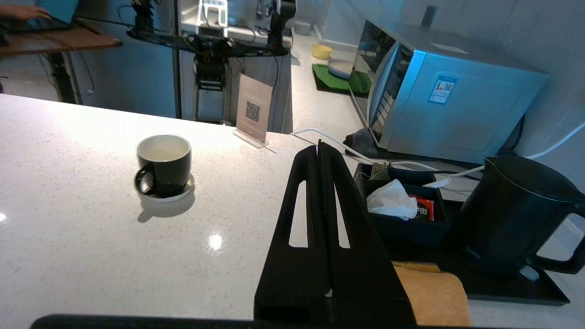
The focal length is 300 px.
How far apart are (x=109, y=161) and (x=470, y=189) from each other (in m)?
0.858

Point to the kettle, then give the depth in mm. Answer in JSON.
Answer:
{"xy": [512, 214], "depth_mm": 469}

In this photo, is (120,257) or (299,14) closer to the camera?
(120,257)

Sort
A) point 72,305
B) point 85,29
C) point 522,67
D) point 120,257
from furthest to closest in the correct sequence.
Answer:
1. point 85,29
2. point 522,67
3. point 120,257
4. point 72,305

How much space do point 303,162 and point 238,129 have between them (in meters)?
0.686

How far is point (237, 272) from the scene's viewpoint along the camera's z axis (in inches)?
17.63

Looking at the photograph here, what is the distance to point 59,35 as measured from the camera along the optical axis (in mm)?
1270

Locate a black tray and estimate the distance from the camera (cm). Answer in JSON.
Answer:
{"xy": [512, 287], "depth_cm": 50.5}

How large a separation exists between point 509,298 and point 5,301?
2.387 ft

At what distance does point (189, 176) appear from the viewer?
59.9cm

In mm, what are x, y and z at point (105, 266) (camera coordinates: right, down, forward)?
(-275, 147, 421)

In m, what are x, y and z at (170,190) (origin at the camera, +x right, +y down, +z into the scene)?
(-0.224, 0.047, 0.526)

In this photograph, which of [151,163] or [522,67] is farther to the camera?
[522,67]

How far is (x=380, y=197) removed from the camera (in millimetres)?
545

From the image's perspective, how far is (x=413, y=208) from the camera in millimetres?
504

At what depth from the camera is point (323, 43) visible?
5.531ft

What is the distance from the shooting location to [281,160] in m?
0.705

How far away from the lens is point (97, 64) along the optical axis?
62.74 inches

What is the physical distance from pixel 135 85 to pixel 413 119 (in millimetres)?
1562
